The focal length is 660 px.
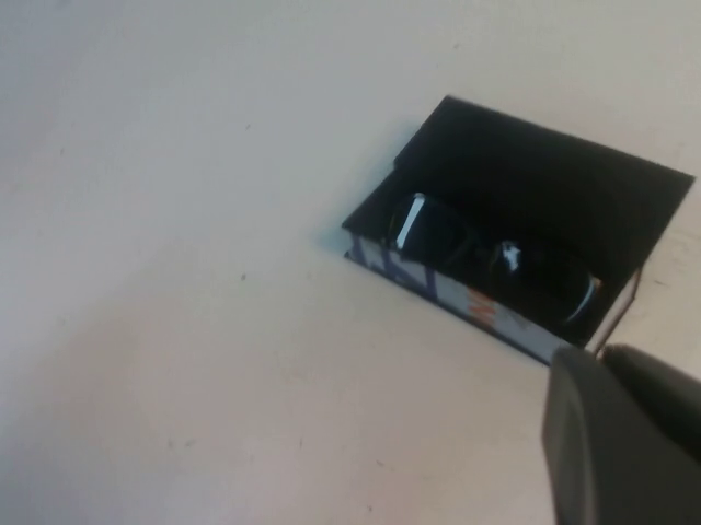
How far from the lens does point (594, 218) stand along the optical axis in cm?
38.1

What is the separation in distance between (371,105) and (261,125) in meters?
0.10

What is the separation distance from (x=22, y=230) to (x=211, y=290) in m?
0.20

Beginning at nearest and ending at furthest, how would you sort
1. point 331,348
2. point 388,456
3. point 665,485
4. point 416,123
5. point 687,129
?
1. point 665,485
2. point 388,456
3. point 331,348
4. point 687,129
5. point 416,123

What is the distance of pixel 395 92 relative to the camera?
0.55 m

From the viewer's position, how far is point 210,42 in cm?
66.1

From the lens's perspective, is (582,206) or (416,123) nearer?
(582,206)

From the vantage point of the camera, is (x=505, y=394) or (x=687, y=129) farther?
(x=687, y=129)

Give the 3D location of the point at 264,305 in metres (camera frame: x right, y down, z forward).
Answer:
(-0.056, 0.020, 0.445)

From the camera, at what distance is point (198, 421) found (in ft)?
1.32

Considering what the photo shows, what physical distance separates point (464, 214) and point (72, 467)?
0.922 feet

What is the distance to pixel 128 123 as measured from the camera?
60.5cm

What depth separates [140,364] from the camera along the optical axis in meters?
0.44

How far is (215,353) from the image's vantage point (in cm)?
42.9

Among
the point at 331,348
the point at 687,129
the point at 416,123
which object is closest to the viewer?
the point at 331,348

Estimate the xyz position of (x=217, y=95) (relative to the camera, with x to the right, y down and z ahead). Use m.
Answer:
(-0.119, -0.164, 0.604)

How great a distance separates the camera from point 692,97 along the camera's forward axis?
1.581 ft

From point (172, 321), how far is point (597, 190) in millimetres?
284

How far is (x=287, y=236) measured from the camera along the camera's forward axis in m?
0.48

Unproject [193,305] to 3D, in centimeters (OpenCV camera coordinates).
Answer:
(-10.7, 2.0, 45.8)

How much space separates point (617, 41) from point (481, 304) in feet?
0.97

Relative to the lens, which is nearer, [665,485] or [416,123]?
[665,485]

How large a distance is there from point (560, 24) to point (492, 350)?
32.6 cm
